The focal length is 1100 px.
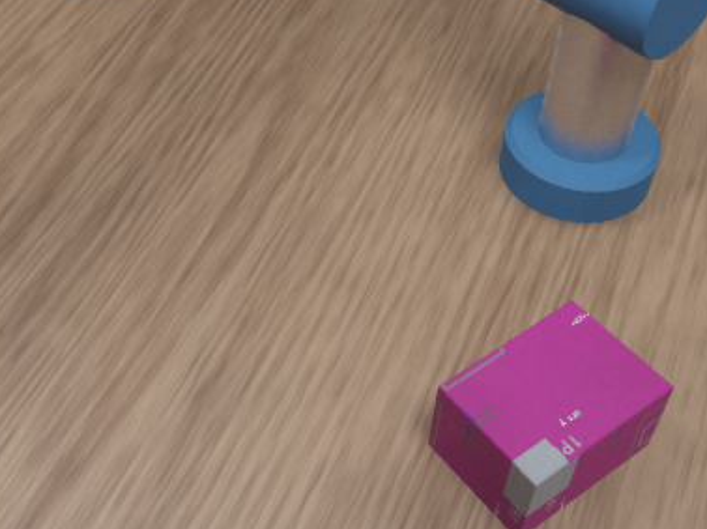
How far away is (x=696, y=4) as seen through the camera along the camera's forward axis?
589mm

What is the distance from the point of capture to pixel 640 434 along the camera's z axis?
565 millimetres

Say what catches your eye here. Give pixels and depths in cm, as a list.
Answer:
- box (547, 417): 53.2 cm

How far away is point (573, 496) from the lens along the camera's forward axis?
56.0 cm

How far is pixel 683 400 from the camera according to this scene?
60.7 cm

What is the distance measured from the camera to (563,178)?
661 mm

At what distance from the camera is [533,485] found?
0.510m

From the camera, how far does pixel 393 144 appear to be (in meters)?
0.724

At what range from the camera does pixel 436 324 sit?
2.073ft

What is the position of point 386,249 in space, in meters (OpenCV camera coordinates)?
(0.019, -0.009, 0.666)
